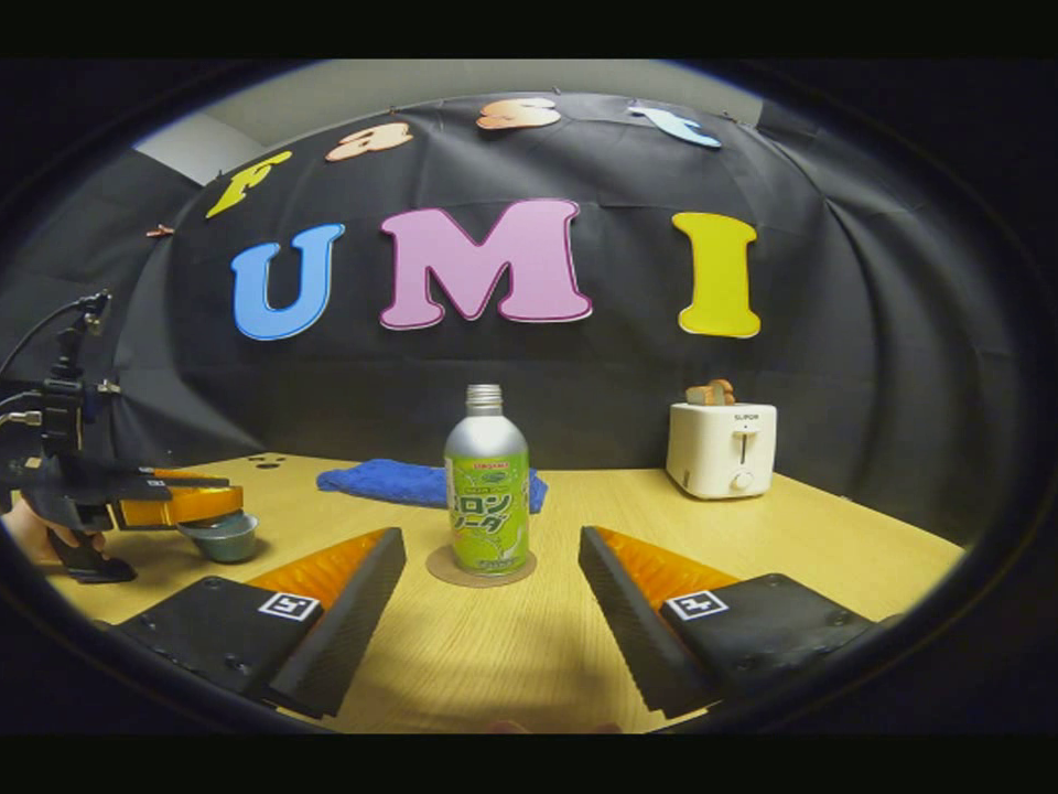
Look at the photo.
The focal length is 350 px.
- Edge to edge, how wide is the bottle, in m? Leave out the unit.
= 0.066
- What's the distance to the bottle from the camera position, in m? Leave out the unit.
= 0.256
